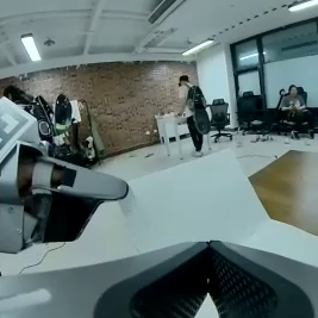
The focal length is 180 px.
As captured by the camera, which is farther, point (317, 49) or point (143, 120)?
point (143, 120)

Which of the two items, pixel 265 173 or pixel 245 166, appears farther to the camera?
pixel 245 166

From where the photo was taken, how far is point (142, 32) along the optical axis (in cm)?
379.9

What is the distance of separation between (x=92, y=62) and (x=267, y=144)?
4674 mm

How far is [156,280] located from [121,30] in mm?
4602

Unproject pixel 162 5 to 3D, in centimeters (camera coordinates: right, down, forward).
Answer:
(-9.3, -250.5, 248.2)

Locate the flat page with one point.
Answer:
[306,246]

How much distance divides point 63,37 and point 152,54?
247.2 centimetres

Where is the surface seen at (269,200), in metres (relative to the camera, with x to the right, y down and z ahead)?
(0.224, 0.089, 0.318)

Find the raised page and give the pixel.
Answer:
[186,196]

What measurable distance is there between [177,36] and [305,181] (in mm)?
4796

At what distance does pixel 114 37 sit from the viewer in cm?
384.4

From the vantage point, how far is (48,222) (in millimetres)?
201

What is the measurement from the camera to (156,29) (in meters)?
3.267

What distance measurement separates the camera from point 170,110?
5.448m

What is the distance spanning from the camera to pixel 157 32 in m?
3.634

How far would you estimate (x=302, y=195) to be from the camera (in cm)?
29.5

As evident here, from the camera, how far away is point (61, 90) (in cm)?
435.4
